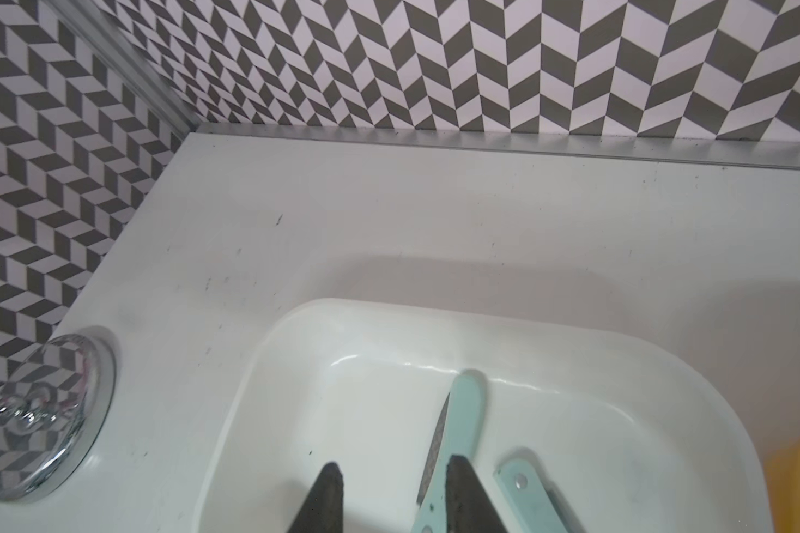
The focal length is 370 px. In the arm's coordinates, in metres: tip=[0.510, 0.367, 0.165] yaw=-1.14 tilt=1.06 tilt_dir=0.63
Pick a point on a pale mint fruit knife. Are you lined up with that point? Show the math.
Pale mint fruit knife: pixel (459, 427)
Going straight down, the gripper lands at: (445, 497)
Offset right in the picture ≈ 0.013 m
Offset up in the picture ≈ 0.035 m
Picture right, in the arm's axes = (cos(yaw), sin(yaw)) = (cos(-1.14), sin(-1.14)) = (0.418, -0.909)
Picture up, in the arm's axes = (-sin(yaw), cos(yaw)) = (0.909, 0.418)
Move = offset right × picture right + offset up × picture up = 0.013 × (0.418, -0.909) + 0.035 × (0.909, 0.418) = (0.037, 0.003) m
New position = tip + move = (0.510, 0.367) + (0.037, 0.003) = (0.547, 0.370) m
Length of the move = √(0.037² + 0.003²) = 0.037 m
Lined up (within 0.02 m)? 0.037 ≥ 0.02, so no
